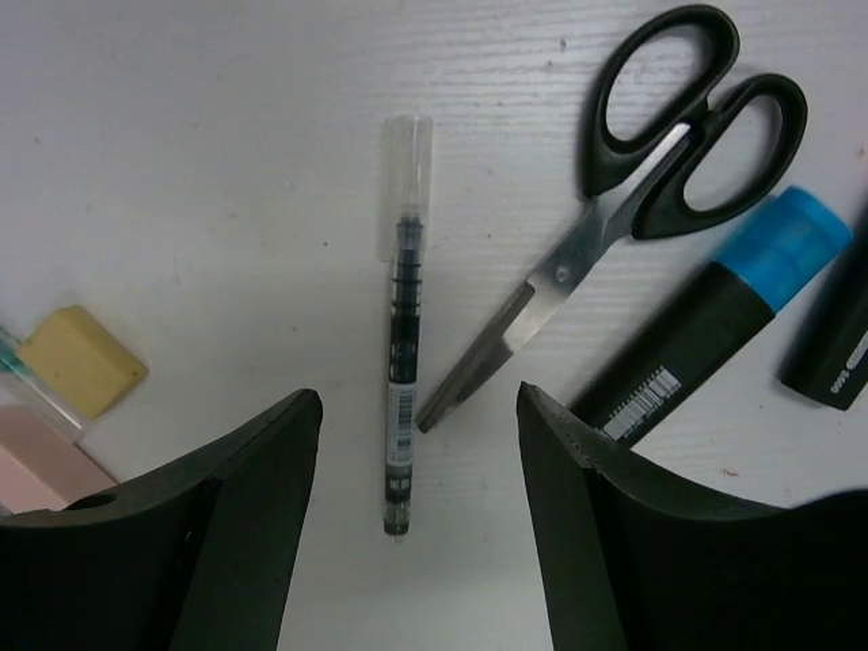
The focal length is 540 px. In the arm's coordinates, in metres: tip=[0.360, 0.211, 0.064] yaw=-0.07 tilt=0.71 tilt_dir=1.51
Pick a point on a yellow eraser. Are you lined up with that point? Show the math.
Yellow eraser: pixel (71, 351)
Going straight down, the gripper lands at: (421, 372)
Error right in the image ≈ -0.111 m
Error up in the image ≈ 0.010 m
Image right, in the arm's axes = (cos(yaw), sin(yaw)) = (cos(-0.07), sin(-0.07)) = (0.998, -0.070)
Image up, in the arm's axes = (-sin(yaw), cos(yaw)) = (0.070, 0.998)
Move = error right * image right + error up * image up = -0.111 * (0.998, -0.070) + 0.010 * (0.070, 0.998) = (-0.110, 0.018) m
New position = tip + move = (0.360, 0.211) + (-0.110, 0.018) = (0.250, 0.229) m
Length of the move = sqrt((-0.110)^2 + 0.018^2) = 0.111 m
Lined up (within 0.02 m)? 0.111 >= 0.02, so no
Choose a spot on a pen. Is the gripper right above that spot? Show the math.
Pen: pixel (408, 132)
Going straight down, the gripper lands at: (421, 372)
Error right in the image ≈ -0.002 m
Error up in the image ≈ 0.077 m
Image right, in the arm's axes = (cos(yaw), sin(yaw)) = (cos(-0.07), sin(-0.07)) = (0.998, -0.070)
Image up, in the arm's axes = (-sin(yaw), cos(yaw)) = (0.070, 0.998)
Move = error right * image right + error up * image up = -0.002 * (0.998, -0.070) + 0.077 * (0.070, 0.998) = (0.003, 0.077) m
New position = tip + move = (0.360, 0.211) + (0.003, 0.077) = (0.363, 0.288) m
Length of the move = sqrt(0.003^2 + 0.077^2) = 0.077 m
Lined up (within 0.02 m)? 0.077 >= 0.02, so no
